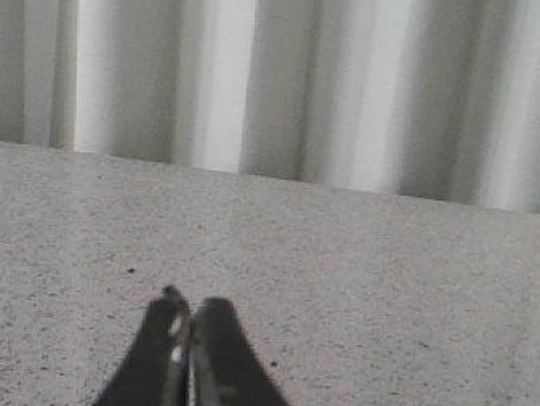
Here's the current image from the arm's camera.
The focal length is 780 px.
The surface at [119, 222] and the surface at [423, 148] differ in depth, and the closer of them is the surface at [119, 222].
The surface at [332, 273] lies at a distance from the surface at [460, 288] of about 8.4cm.
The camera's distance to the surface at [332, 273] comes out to 53.4cm.
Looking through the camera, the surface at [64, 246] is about 52.3cm away.
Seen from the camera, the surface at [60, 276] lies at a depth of 48.1cm.
